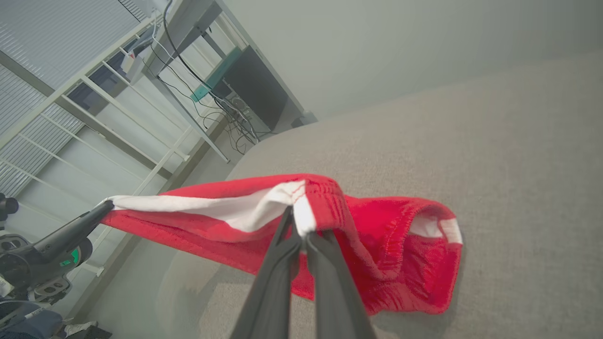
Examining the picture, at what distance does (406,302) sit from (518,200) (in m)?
0.13

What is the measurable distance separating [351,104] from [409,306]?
0.66 meters

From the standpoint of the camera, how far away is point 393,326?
0.607 feet

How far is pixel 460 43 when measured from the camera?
48.4 centimetres

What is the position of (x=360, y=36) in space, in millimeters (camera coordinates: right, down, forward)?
(146, -326, 568)

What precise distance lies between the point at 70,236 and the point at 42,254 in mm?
26

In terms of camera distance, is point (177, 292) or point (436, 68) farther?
point (436, 68)

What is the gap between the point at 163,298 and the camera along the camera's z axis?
459mm

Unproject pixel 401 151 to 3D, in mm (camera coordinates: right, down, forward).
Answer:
(135, -22, 310)

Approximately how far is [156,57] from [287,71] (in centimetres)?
63.4

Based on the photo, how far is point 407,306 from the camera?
17.1cm

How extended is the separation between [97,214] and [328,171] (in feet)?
0.97

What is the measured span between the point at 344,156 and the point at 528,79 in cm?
25.2

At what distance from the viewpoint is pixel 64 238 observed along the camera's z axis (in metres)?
0.22

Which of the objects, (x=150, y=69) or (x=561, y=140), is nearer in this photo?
(x=561, y=140)

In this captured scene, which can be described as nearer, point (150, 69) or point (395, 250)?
point (395, 250)

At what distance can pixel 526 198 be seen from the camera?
0.19 meters

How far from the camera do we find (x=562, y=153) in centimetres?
19.3

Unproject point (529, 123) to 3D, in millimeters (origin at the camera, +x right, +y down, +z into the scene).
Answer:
(238, -47, 232)

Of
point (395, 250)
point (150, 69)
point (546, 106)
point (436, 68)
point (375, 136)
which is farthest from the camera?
point (150, 69)

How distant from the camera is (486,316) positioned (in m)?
0.16

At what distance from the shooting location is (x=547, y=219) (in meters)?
0.17

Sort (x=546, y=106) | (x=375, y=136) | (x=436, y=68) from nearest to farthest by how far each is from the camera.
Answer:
(x=546, y=106)
(x=375, y=136)
(x=436, y=68)
